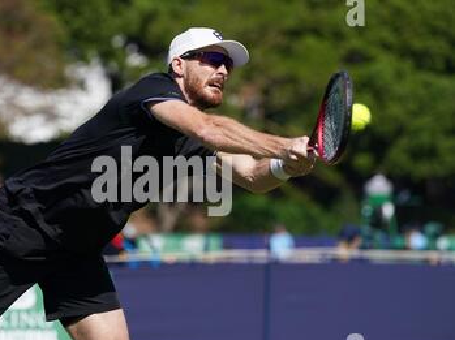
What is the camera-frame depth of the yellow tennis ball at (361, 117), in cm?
583.2
